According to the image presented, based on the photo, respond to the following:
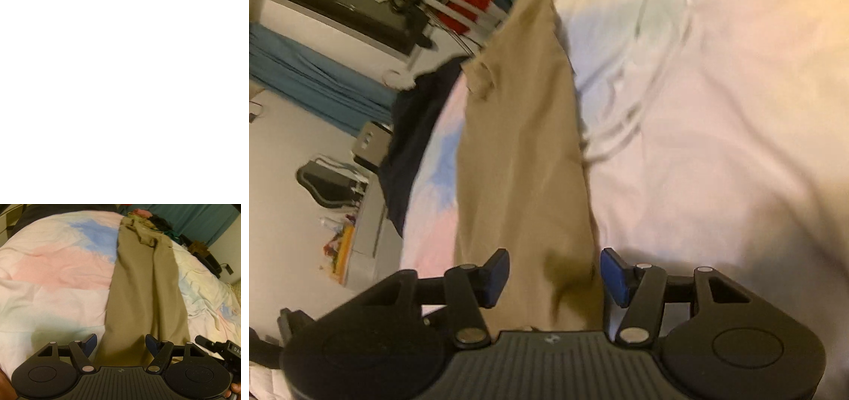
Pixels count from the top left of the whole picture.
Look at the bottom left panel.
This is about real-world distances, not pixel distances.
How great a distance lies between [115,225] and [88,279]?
0.927 ft

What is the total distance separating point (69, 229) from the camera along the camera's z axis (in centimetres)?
21.7

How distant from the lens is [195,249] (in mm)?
1170

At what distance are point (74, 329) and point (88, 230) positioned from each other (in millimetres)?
267

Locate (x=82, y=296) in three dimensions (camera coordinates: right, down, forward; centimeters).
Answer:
(-5.7, -1.9, 15.8)

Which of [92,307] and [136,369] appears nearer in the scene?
[136,369]

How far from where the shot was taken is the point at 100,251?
0.711 feet

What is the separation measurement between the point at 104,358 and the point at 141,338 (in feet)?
0.196

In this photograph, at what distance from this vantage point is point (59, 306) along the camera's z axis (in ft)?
0.444

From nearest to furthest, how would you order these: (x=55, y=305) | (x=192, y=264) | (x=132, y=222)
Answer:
(x=55, y=305)
(x=132, y=222)
(x=192, y=264)

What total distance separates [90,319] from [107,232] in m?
0.267

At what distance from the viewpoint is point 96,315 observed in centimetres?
15.5

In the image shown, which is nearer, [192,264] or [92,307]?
[92,307]

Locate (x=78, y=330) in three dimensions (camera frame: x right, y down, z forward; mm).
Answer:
(-55, 26, 135)

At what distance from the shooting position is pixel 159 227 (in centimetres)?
95.8

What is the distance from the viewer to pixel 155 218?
0.938 m

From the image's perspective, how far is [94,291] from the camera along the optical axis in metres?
0.170
